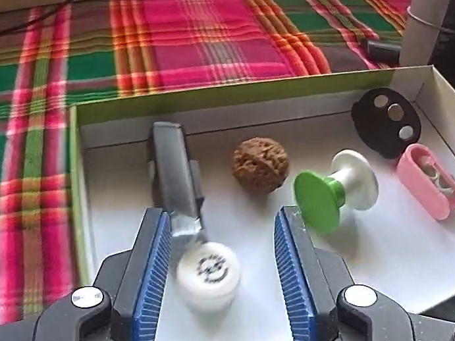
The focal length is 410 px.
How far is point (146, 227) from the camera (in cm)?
10.5
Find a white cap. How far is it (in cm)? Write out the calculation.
Pixel: (208, 270)
Edges: (176, 276), (240, 276)
Span in the image = 240 - 176 = 64 px
True span ≈ 2.6 cm
Depth = focal length × true span / span in the image = 410 × 2.6 / 64 = 16.7 cm
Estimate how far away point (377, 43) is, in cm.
32.3
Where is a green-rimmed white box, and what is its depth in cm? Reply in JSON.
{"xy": [420, 261], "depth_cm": 18.9}
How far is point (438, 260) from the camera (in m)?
0.189
